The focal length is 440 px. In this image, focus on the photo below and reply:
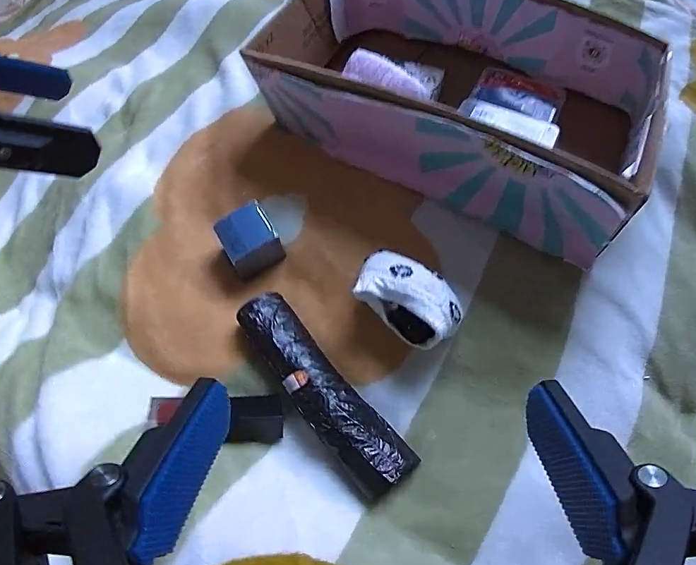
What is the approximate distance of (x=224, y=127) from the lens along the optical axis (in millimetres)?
371

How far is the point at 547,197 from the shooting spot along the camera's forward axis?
23.9cm

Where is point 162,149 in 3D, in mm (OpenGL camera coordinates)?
(-174, 121, -364)

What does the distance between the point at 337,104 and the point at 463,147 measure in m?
0.098

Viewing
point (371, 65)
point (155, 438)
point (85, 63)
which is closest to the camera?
point (155, 438)

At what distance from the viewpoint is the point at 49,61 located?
1.480ft

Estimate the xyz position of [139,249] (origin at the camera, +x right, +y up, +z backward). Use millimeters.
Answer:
(-165, 24, -314)

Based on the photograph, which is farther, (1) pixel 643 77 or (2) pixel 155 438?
(1) pixel 643 77

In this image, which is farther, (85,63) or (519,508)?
(85,63)

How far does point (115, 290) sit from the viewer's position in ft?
0.982

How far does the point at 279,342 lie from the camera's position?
0.841 ft

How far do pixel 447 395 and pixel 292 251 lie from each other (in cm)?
14.5

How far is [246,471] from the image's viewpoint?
9.25 inches

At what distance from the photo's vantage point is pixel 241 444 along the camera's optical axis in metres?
0.244

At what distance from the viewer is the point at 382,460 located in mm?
220

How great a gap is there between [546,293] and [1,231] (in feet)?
1.677

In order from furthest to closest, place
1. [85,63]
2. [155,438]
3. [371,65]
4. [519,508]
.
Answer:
[85,63] > [371,65] > [519,508] > [155,438]

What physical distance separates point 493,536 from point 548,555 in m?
0.036

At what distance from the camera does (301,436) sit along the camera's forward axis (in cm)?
24.5

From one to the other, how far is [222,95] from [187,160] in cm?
8.5

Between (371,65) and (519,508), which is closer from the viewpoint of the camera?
(519,508)

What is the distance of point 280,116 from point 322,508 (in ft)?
0.998

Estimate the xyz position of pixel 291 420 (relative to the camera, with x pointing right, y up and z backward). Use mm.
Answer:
(-35, -83, -250)
